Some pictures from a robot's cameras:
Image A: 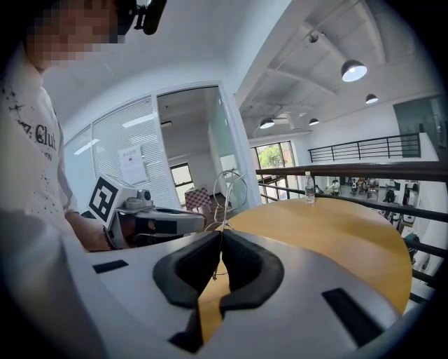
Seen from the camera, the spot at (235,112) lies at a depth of 4 feet.
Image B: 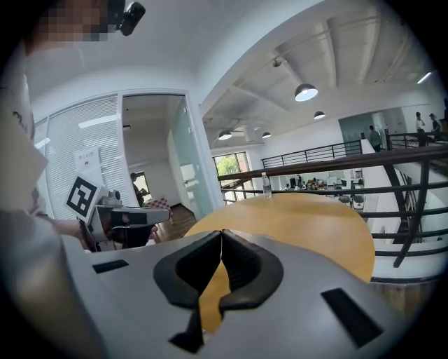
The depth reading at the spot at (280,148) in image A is 17 feet.
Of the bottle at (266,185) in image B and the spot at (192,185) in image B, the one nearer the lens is the bottle at (266,185) in image B.
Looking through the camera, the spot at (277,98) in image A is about 11 feet away.
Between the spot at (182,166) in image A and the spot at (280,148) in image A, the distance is 17 feet.
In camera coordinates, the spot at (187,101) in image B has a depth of 4 feet.
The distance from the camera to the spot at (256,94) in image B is 10 feet.
